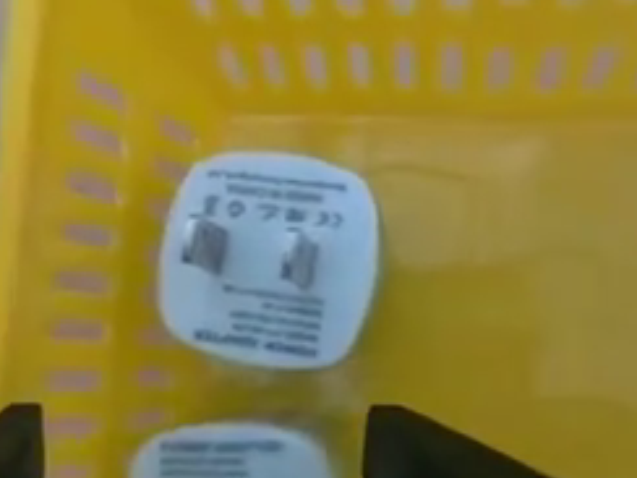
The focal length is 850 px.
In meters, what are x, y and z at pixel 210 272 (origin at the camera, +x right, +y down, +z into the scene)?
(-0.015, 0.005, 0.114)

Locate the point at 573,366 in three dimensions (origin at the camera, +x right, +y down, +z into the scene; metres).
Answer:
(0.039, 0.021, 0.145)

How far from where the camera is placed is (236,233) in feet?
0.374

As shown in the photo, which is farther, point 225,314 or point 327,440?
point 327,440

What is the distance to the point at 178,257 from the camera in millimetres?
116

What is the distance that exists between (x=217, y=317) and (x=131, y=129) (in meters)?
0.034

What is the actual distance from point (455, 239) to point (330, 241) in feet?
0.137

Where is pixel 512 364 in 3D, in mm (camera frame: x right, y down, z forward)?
(30, 21, 146)

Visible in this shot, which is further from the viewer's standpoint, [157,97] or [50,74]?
[157,97]

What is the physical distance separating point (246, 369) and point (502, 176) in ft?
0.173

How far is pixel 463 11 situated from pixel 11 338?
0.074 metres

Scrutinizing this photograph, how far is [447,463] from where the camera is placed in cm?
9.0

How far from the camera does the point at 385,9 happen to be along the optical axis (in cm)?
12.1

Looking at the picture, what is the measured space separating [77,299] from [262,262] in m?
0.027

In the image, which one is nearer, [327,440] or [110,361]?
[110,361]

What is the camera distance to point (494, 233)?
0.149 meters

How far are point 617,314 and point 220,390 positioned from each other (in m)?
0.063

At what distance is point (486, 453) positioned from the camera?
9.5cm

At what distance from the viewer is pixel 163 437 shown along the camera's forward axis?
11.4cm

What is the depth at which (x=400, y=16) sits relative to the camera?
12.3cm

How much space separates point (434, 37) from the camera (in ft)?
0.419
